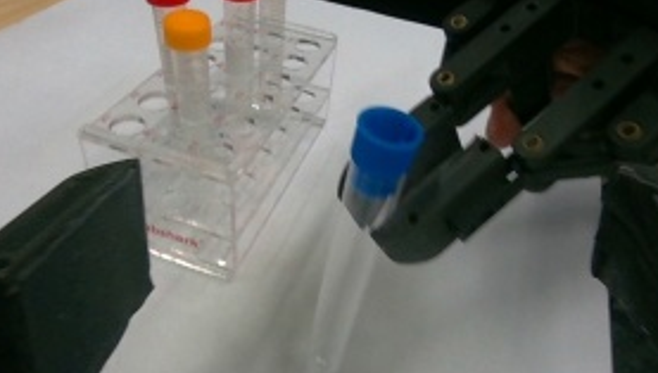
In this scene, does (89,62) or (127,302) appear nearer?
(127,302)

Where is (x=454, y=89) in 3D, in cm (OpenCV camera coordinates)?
(3.8, -2.9, 15.4)

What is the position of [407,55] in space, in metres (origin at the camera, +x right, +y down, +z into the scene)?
(0.072, -0.121, 0.475)

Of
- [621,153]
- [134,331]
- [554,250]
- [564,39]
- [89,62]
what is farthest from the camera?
[89,62]

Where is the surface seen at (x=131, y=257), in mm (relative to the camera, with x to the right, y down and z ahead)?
(-35, 13, 91)

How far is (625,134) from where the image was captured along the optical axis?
12.8 centimetres

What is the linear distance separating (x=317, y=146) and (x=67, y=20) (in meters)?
0.28

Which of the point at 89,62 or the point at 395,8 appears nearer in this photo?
the point at 89,62

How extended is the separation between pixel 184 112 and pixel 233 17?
0.184 ft

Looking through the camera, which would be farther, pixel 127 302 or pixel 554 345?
pixel 554 345

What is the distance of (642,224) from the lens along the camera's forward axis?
0.08 meters

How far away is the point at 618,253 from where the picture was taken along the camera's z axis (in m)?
0.08

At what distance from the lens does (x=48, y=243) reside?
0.07m

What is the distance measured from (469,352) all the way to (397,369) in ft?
0.13

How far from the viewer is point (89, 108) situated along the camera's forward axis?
0.37 m

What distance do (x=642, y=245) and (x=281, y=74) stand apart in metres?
0.24

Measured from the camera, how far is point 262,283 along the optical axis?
0.895 ft

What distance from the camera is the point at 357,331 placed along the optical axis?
25.9cm

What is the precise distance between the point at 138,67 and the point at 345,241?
1.080 ft

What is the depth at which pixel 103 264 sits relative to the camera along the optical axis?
0.270ft

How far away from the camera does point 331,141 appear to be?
37.0cm

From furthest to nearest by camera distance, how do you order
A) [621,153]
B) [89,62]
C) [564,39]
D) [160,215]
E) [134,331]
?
1. [89,62]
2. [160,215]
3. [134,331]
4. [564,39]
5. [621,153]

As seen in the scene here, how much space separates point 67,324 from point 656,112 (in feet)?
0.44
